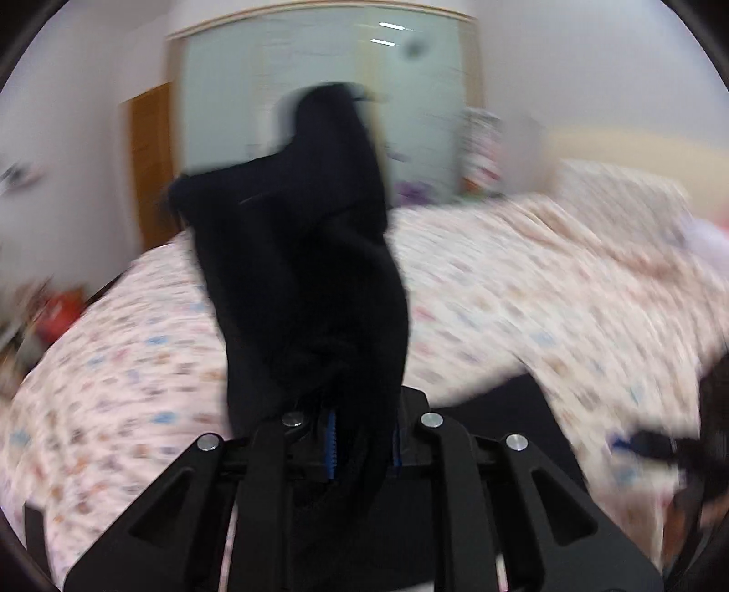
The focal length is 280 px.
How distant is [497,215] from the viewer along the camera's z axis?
1.021 metres

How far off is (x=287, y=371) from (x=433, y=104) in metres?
2.384

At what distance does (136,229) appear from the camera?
7.667 feet

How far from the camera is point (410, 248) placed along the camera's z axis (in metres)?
0.794

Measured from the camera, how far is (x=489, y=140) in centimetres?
168.6

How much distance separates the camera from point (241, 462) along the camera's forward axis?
0.061m

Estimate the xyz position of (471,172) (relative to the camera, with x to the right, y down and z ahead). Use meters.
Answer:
(0.800, -0.932, 1.830)

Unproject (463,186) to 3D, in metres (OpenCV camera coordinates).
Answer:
(0.783, -0.880, 1.991)

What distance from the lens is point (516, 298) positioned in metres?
0.502

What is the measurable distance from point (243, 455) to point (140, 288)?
2.556 ft

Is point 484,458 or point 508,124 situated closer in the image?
point 484,458

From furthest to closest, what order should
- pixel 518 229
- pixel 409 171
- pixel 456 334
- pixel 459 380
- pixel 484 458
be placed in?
1. pixel 409 171
2. pixel 518 229
3. pixel 456 334
4. pixel 459 380
5. pixel 484 458

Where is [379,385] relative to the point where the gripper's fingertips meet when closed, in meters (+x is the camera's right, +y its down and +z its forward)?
(0.005, -0.010, -0.055)

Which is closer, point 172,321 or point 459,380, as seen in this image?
point 459,380

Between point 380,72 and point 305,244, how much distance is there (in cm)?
232.4

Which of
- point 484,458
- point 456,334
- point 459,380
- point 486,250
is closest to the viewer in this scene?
point 484,458

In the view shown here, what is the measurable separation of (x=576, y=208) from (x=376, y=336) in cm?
120.1

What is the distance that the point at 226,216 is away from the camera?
0.071m

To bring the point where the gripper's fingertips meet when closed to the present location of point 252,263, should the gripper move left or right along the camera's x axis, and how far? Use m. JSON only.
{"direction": "left", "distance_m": 0.030}

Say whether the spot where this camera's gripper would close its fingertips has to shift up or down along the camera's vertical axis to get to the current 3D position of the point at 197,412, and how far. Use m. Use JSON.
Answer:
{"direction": "down", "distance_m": 0.114}

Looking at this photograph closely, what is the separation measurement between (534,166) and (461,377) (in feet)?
5.457

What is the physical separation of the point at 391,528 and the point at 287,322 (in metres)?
0.195

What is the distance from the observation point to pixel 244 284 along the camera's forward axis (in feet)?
0.240

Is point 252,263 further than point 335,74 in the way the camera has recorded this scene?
No

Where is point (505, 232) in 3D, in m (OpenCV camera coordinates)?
(0.511, -0.236, 0.900)

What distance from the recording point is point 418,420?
73 millimetres

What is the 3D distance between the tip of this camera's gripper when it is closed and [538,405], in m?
0.236
